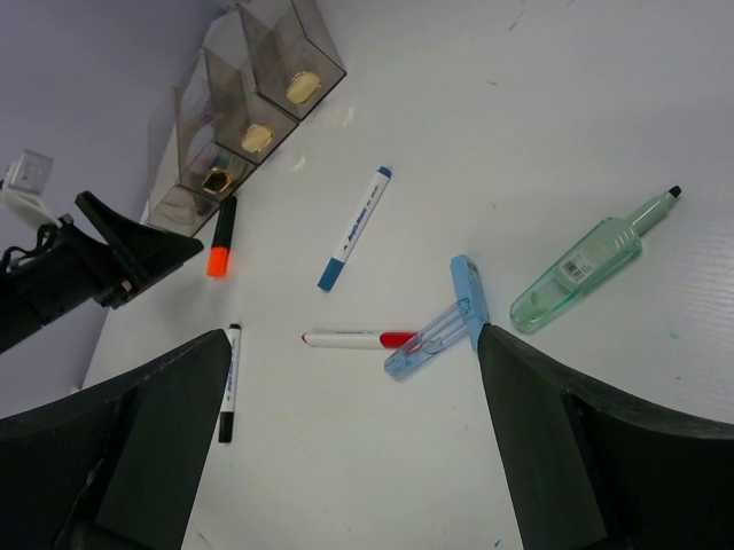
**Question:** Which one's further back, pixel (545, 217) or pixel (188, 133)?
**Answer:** Pixel (188, 133)

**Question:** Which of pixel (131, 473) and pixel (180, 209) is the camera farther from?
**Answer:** Pixel (180, 209)

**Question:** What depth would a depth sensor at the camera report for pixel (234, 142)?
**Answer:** 52.0 centimetres

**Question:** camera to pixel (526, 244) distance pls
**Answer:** 29.8 centimetres

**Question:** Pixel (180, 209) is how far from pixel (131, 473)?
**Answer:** 54.1 centimetres

